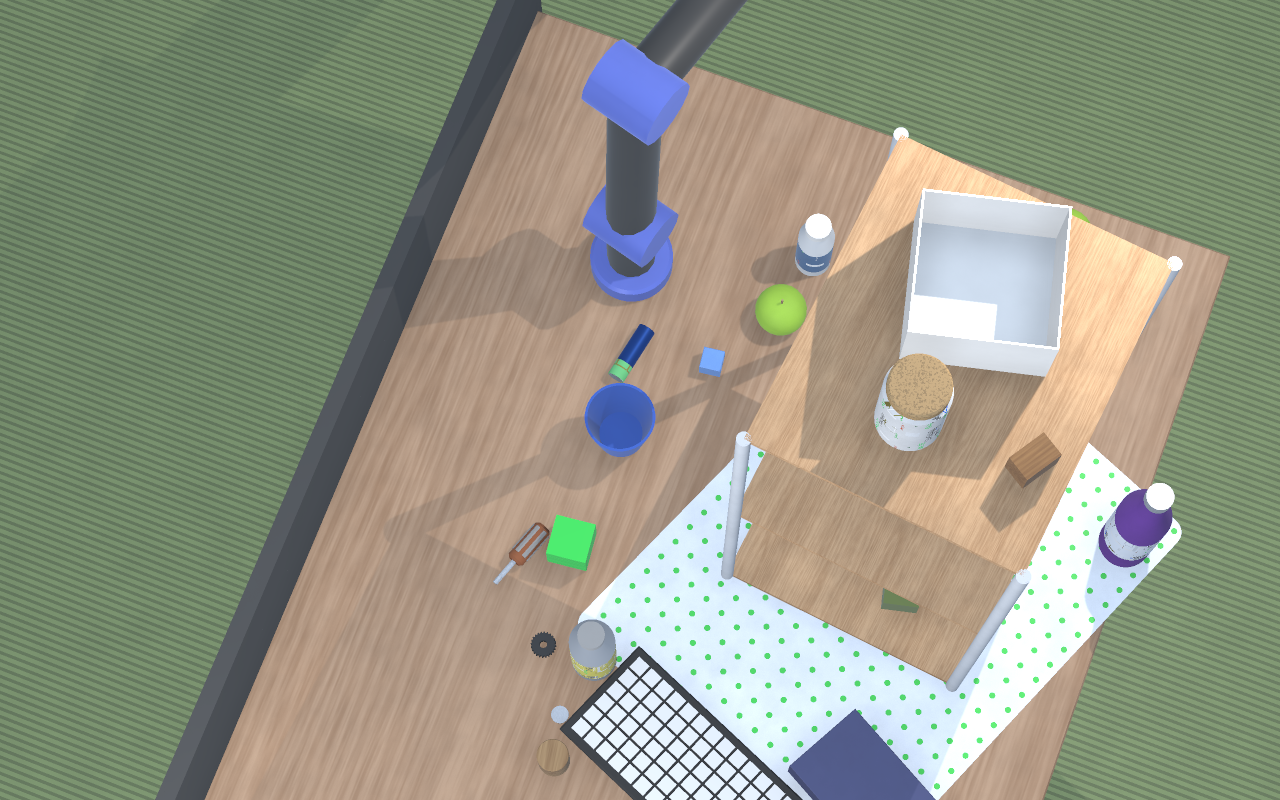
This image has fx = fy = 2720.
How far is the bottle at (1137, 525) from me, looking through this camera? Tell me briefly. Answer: Seen from the camera, the bottle at (1137, 525) lies at a depth of 297 cm.
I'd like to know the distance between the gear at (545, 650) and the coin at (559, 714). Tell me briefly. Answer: A string stretched from the gear at (545, 650) to the coin at (559, 714) would measure 7 cm.
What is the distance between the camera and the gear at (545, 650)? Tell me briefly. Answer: From where the picture was taken, the gear at (545, 650) is about 309 cm away.
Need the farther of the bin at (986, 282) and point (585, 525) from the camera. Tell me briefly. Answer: Looking at the bin at (986, 282) and point (585, 525), the one further back is point (585, 525).
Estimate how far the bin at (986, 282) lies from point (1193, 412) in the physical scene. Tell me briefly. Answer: Taking depth into account, point (1193, 412) and the bin at (986, 282) are 135 cm apart.
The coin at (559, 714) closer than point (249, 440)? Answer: Yes.
